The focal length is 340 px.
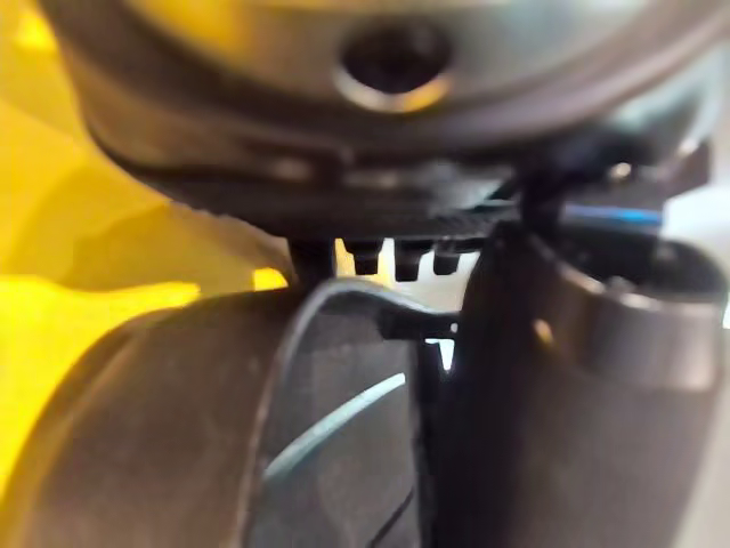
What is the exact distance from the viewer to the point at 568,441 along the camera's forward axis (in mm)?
50

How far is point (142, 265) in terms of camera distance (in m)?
0.105

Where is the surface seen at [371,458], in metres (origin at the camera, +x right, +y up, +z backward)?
(-0.004, -0.081, -0.167)

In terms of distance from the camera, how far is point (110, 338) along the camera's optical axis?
98mm

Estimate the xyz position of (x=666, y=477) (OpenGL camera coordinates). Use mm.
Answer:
(40, -26, -47)

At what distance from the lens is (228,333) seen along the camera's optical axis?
81mm

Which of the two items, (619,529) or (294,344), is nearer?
(619,529)

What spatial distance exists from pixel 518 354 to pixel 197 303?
87 mm

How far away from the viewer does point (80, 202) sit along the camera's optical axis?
9.3 cm

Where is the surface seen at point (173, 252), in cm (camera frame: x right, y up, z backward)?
(-6.7, 1.3, -11.1)

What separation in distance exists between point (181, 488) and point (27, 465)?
4.9 cm

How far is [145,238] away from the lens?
105 mm

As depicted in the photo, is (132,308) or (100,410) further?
(132,308)

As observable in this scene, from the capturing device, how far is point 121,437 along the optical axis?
2.84 inches

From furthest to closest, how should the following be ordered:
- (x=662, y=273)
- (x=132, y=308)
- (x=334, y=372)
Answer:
(x=334, y=372) > (x=132, y=308) > (x=662, y=273)

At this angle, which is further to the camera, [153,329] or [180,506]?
[153,329]

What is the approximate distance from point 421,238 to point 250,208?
4.4cm

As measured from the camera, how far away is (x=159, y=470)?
2.56 inches

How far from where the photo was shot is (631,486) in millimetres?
48

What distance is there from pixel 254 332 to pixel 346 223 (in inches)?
1.29

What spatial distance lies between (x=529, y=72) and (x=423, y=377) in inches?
4.94

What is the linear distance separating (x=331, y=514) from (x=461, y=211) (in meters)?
0.143

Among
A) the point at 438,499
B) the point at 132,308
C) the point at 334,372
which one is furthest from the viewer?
the point at 334,372
